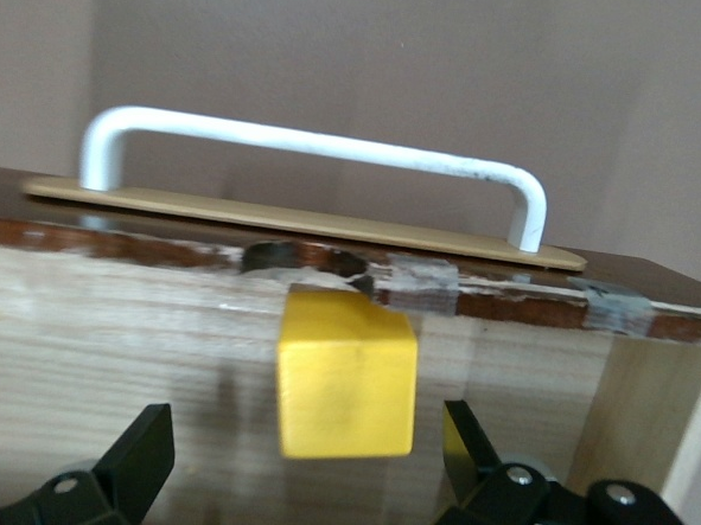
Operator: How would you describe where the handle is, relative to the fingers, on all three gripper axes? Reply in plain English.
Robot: 0.2 cm right, 9.3 cm up and 0.3 cm forward.
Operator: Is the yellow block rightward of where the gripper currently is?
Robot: Yep
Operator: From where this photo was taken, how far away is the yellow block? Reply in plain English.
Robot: Roughly 15.2 cm.
